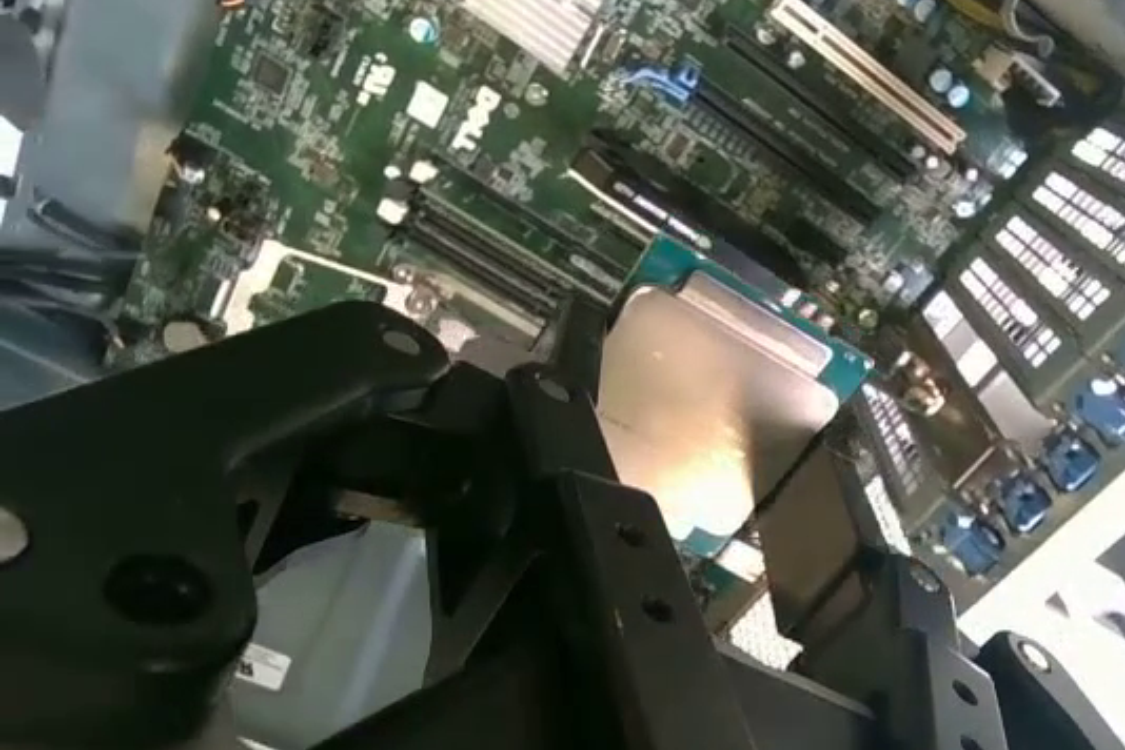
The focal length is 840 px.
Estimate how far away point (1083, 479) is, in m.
0.250
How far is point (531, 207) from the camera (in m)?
0.337
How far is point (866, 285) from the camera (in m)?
0.356
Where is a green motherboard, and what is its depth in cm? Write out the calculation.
Location: (405, 152)
Edge pixels: (184, 134), (1014, 134)
Span in the image = 1014 - 184 = 830 px
Actual span ≈ 32.3 cm
Depth = focal length × actual span / span in the image = 840 × 32.3 / 830 = 32.7 cm
